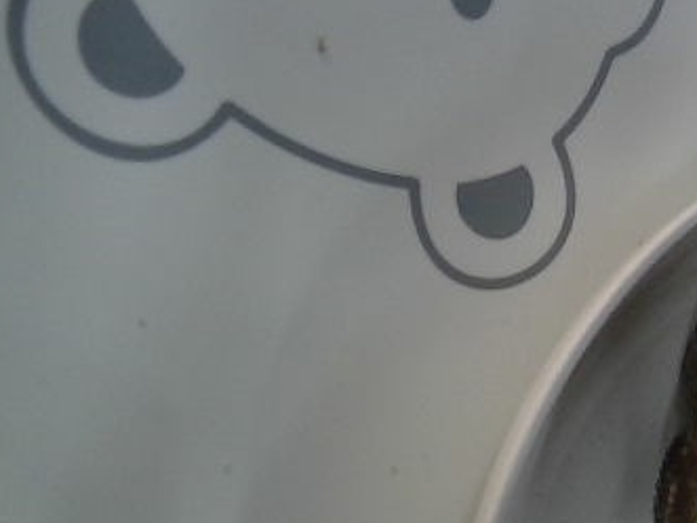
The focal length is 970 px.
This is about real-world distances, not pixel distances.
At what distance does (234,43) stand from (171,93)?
16 millimetres

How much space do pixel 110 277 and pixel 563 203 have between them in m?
0.096

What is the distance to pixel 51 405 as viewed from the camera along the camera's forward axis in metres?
0.182

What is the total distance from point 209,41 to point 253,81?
1.1 cm

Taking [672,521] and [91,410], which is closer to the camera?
[91,410]

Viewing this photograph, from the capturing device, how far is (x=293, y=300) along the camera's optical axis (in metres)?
0.197

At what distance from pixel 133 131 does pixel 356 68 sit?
45mm

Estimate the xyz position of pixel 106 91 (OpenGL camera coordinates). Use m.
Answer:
(-0.043, 0.030, -0.185)

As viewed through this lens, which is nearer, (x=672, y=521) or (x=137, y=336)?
(x=137, y=336)

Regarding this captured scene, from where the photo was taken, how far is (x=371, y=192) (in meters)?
0.201

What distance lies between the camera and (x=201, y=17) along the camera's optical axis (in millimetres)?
190

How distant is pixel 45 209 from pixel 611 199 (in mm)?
118

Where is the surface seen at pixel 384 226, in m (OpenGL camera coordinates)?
(0.007, 0.007, -0.202)

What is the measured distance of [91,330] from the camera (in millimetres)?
185

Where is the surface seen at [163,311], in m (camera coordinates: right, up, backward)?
(-0.035, -0.010, -0.189)

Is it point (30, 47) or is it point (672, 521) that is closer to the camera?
point (30, 47)

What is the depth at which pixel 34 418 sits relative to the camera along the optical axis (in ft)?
0.595

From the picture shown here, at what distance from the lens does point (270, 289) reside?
0.195 meters

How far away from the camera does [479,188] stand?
0.207m

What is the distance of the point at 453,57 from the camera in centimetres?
20.5

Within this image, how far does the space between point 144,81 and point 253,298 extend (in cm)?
4.5
